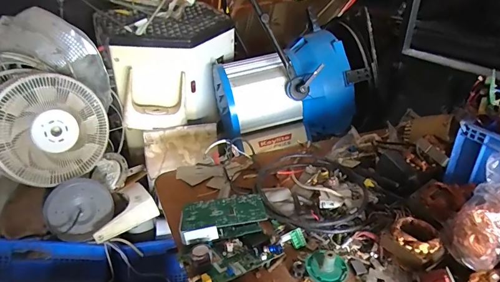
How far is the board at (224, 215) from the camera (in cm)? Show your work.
Opposite edges: (179, 229), (268, 215)
True span ~ 16.0 cm
Apparent span = sqrt((268 - 179)**2 + (229 - 215)**2) = 90 px
Focal length ~ 360 px
Distance = focal length * true span / apparent span = 360 * 16.0 / 90 = 64.0 cm
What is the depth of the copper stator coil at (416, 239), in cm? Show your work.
Opposite edges: (394, 221), (436, 262)
True span ~ 9.8 cm
Apparent span = sqrt((436 - 394)**2 + (262 - 221)**2) = 59 px
Distance = focal length * true span / apparent span = 360 * 9.8 / 59 = 59.8 cm
